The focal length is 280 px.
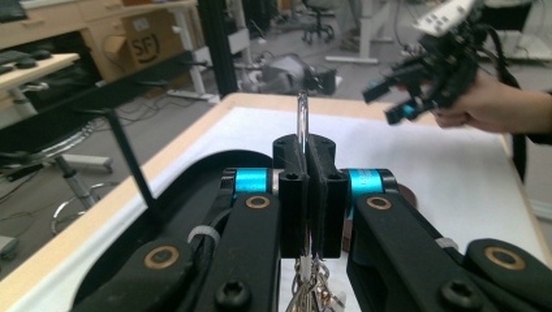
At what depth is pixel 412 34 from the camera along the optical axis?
2.750 meters

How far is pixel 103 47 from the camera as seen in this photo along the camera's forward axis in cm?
223.2

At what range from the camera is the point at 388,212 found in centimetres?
7.0

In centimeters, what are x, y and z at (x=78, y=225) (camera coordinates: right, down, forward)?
(-28.6, 10.1, 40.6)

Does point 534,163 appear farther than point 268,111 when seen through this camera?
Yes

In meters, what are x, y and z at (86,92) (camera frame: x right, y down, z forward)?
(-0.166, -0.055, 0.245)

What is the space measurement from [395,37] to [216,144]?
9.724 feet

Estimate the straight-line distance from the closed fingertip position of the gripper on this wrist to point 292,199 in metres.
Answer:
0.030

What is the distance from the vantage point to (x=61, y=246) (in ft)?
1.232

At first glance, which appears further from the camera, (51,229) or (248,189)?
(51,229)

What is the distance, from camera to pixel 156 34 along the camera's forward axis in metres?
2.278

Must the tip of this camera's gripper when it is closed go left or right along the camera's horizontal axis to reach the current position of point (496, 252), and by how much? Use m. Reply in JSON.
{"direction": "right", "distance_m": 0.035}

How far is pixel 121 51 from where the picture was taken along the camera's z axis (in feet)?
7.225

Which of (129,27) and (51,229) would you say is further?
(129,27)

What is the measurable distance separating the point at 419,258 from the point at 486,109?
0.371m

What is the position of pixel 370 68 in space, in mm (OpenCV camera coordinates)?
(830, -776, 2485)

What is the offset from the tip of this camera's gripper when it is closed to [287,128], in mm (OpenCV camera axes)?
(11, -61, 429)

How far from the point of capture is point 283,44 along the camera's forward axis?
130.54 inches

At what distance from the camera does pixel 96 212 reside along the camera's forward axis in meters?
0.424

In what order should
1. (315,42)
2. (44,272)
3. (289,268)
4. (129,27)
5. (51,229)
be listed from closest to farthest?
(289,268)
(44,272)
(51,229)
(129,27)
(315,42)

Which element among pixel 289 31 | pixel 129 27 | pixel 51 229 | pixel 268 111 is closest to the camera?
pixel 268 111

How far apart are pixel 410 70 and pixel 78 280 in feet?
1.541

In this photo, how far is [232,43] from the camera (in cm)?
243.0

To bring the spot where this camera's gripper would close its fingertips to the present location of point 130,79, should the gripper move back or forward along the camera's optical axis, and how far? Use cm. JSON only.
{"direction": "forward", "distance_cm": 16.7}

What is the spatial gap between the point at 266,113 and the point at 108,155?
5.078 ft

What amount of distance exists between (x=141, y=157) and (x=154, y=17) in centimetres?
124.0

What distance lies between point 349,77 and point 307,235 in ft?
8.003
